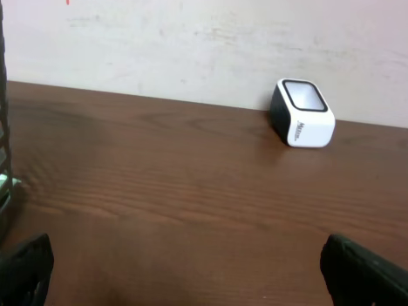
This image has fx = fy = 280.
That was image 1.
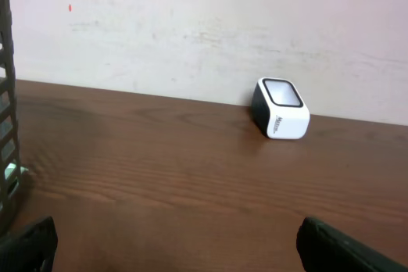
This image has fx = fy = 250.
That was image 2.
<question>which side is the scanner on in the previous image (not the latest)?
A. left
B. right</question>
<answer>B</answer>
